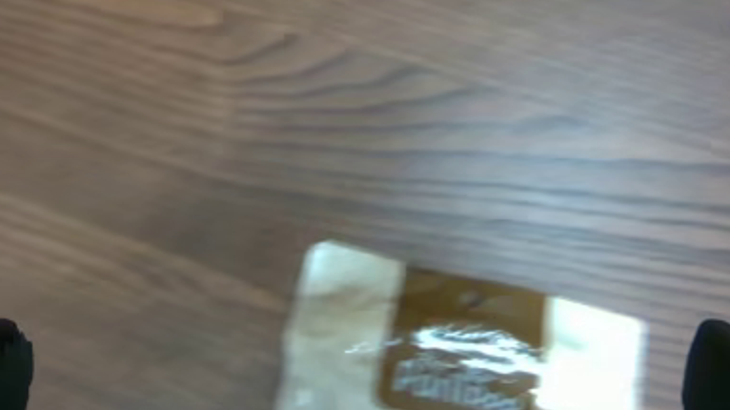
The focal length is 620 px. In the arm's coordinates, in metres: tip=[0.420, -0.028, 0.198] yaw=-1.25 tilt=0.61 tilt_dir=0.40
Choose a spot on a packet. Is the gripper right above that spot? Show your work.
Packet: at (462, 376)
Spot straight below the gripper: (369, 273)
Gap right in the image ≈ 0.043 m
Gap up in the image ≈ -0.046 m
Image right, in the arm's axes = (cos(yaw), sin(yaw)) = (cos(-1.25), sin(-1.25)) = (0.315, -0.949)
Image up, in the arm's axes = (-sin(yaw), cos(yaw)) = (0.949, 0.315)
Move = gap right · image right + gap up · image up = 0.043 · (0.315, -0.949) + (-0.046) · (0.949, 0.315) = (-0.030, -0.055) m
Goal = tip + move = (0.420, -0.028) + (-0.030, -0.055) = (0.390, -0.083) m
Distance to move = √((-0.030)² + (-0.055)²) = 0.063 m
Lined up (within 0.02 m)? 0.063 ≥ 0.02, so no
